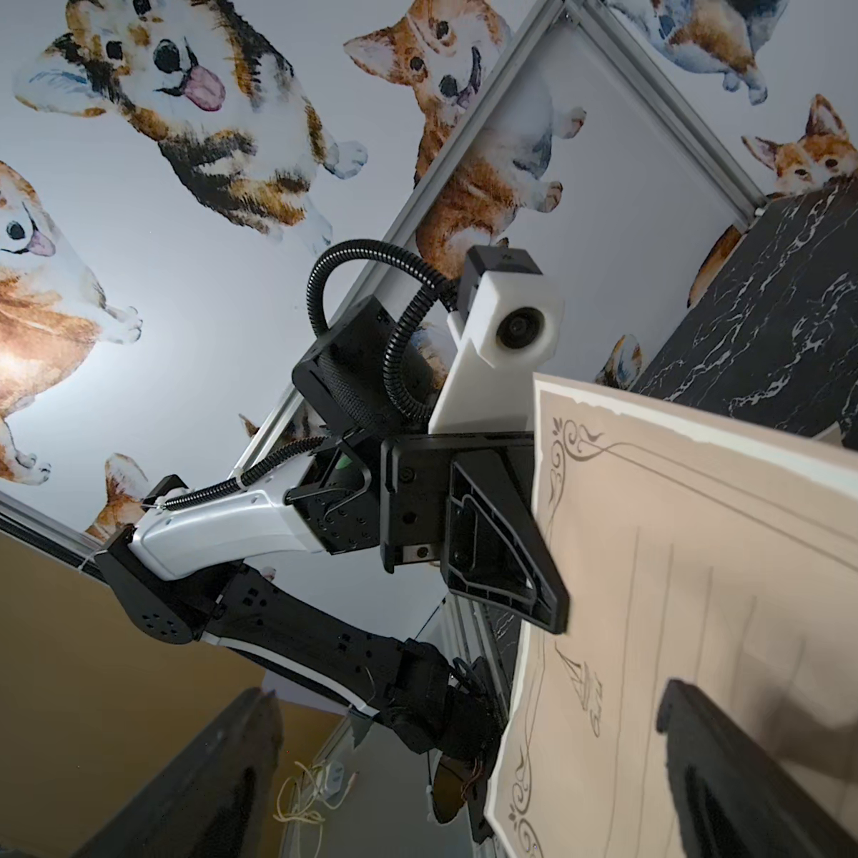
Question: What's the forward offset of the tan ruled sheet at (x=746, y=549) from the fingertips along the tool axis (centimetres)? Reply in plain English.
Answer: It's 1.4 cm.

Question: Give the two-axis move, ignoring depth, that centers the gripper on the tan ruled sheet at (x=746, y=549). I need it in centimetres. Reply in plain English.
Answer: Move the gripper 5.4 cm right and 2.6 cm up.

